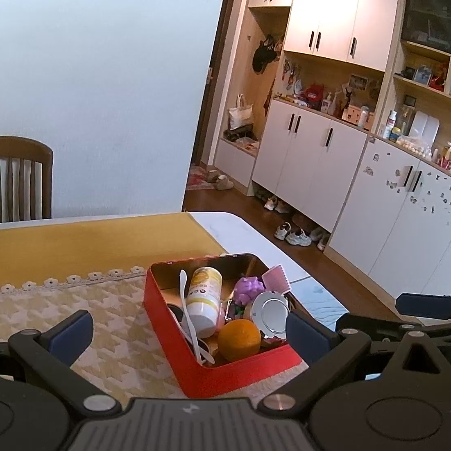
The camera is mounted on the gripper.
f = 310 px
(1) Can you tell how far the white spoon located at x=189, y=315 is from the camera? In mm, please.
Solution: 371 mm
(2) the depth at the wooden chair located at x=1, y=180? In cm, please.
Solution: 101.2 cm
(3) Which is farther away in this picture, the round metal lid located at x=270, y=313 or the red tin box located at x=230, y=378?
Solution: the round metal lid
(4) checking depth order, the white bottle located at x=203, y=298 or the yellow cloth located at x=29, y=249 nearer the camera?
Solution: the white bottle
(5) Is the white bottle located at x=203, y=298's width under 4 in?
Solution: yes
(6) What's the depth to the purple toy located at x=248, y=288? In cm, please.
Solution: 43.0 cm
